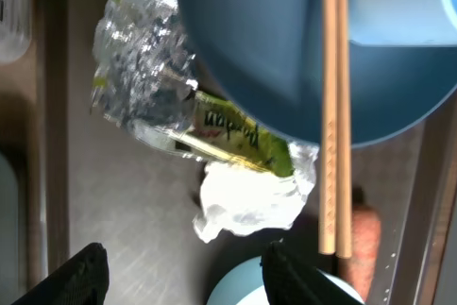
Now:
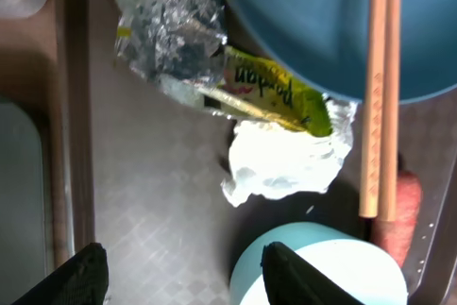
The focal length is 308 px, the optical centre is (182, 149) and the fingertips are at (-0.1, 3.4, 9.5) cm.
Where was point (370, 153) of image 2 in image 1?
[327, 193]
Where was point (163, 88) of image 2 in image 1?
[137, 133]
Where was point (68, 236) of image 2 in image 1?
[42, 270]
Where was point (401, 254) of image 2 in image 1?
[366, 285]
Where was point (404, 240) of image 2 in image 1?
[367, 271]
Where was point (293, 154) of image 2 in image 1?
[259, 192]
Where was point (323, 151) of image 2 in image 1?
[287, 189]
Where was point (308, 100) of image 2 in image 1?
[273, 141]
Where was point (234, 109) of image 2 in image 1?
[202, 152]
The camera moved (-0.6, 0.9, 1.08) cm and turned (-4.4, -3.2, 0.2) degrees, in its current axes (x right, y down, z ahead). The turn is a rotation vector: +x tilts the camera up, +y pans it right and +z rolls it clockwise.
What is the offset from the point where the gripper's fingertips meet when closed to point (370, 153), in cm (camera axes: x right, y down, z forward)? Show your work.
Match in image 1: (327, 193)
Lens distortion: small
With the camera's turn undone = (327, 193) rotated by (4.4, 3.2, -0.2) degrees = (347, 169)
Disparity in x = 347 - 370 = -23 px
Pixels from centre = 347 - 182 = 165 px
Depth = (focal length · move right - pixels from centre · move ahead) / disparity = (308 · (-0.6) - 165 · 1.08) / (-23) = (-184.8 - 178.2) / (-23) = -363 / (-23) = 15.8 cm
Right of the camera = (x - centre x) · depth / focal length = (370 - 182) · 15.8 / 308 = 9.6 cm
Down from the camera = (y - centre y) · depth / focal length = (153 - 149) · 15.8 / 308 = 0.2 cm
Offset = (right, down, depth) - fingertips = (9.6, 0.2, 15.8) - (-0.1, 3.4, 9.5) = (9.7, -3.2, 6.3) cm
Between the fingers? no
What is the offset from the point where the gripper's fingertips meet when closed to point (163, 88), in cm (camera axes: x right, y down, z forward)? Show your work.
Match in image 1: (137, 133)
Lens distortion: small
With the camera's turn undone = (137, 133) rotated by (4.4, 3.2, -0.2) degrees = (154, 109)
Disparity in y = 109 - 88 = 21 px
Pixels from centre = 109 - 149 = -40 px
Depth = (focal length · move down - pixels from centre · move ahead) / disparity = (308 · 0.9 - (-40) · 1.08) / 21 = (277.2 - (-43.2)) / 21 = 320.4 / 21 = 15.3 cm
Right of the camera = (x - centre x) · depth / focal length = (163 - 182) · 15.3 / 308 = -0.9 cm
Down from the camera = (y - centre y) · depth / focal length = (88 - 149) · 15.3 / 308 = -3.0 cm
Offset = (right, down, depth) - fingertips = (-0.9, -3.0, 15.3) - (-0.1, 3.4, 9.5) = (-0.8, -6.4, 5.8) cm
Between the fingers? no
